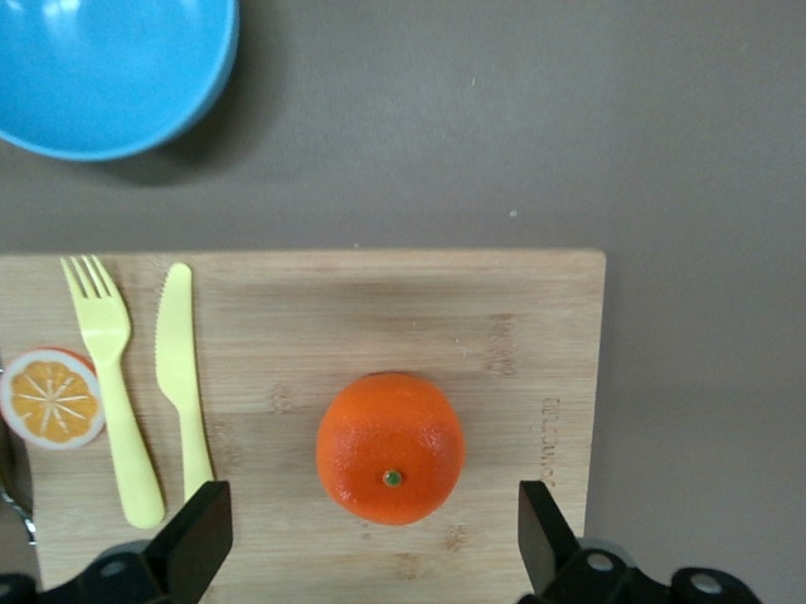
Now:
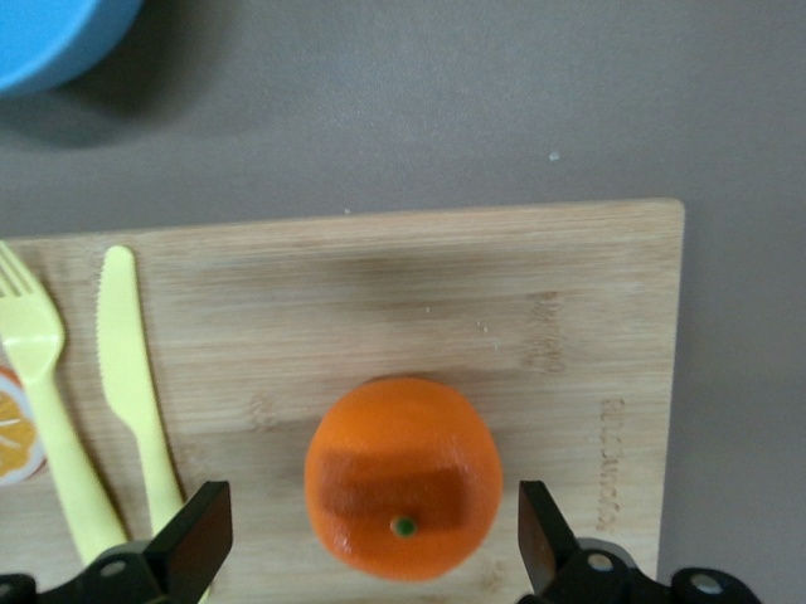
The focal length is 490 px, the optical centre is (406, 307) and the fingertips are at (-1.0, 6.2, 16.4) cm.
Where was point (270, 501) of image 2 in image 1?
[281, 471]
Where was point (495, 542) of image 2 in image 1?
[458, 510]
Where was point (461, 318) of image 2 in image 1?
[439, 331]
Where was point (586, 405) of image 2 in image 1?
[531, 402]
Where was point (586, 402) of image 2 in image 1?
[531, 399]
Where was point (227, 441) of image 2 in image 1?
[250, 420]
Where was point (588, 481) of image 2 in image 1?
[532, 462]
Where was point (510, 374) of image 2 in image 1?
[475, 375]
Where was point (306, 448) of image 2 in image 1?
[315, 425]
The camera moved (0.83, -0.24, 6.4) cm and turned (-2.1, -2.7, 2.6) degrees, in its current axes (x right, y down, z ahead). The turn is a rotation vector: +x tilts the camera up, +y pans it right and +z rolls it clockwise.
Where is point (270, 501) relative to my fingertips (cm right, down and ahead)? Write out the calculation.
In image 1: (281, 471)
Lens distortion: small
Corrected for the turn = (281, 471) rotated by (2.1, 2.7, -2.6) degrees = (314, 455)
Parallax in y = 455 - 501 = -46 px
Pixels from centre = 455 - 307 = 148 px
Depth = (focal length * move down - pixels from centre * move ahead) / parallax = (490 * (-0.24) - 148 * 6.4) / (-46) = (-117.6 - 947.2) / (-46) = -1064.8 / (-46) = 23.1 cm
Right of the camera: about -6.5 cm
Down from the camera: about 9.2 cm
From the fingertips = (right, down, depth) - fingertips = (-6.5, 9.2, 23.1) - (-1.0, 6.2, 16.4) = (-5.5, 3.0, 6.7) cm
Between the fingers? no
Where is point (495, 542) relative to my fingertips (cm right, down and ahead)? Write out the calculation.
In image 1: (458, 510)
Lens distortion: small
Corrected for the turn = (458, 510) rotated by (2.1, 2.7, -2.6) degrees = (489, 487)
Parallax in y = 487 - 542 = -55 px
Pixels from centre = 487 - 307 = 180 px
Depth = (focal length * move down - pixels from centre * move ahead) / parallax = (490 * (-0.24) - 180 * 6.4) / (-55) = (-117.6 - 1152) / (-55) = -1269.6 / (-55) = 23.1 cm
Right of the camera = (x - centre x) * depth / focal length = (495 - 406) * 23.1 / 490 = 4.2 cm
Down from the camera = (y - centre y) * depth / focal length = (542 - 307) * 23.1 / 490 = 11.1 cm
From the fingertips = (right, down, depth) - fingertips = (4.2, 11.1, 23.1) - (-1.0, 6.2, 16.4) = (5.2, 4.9, 6.7) cm
Between the fingers? no
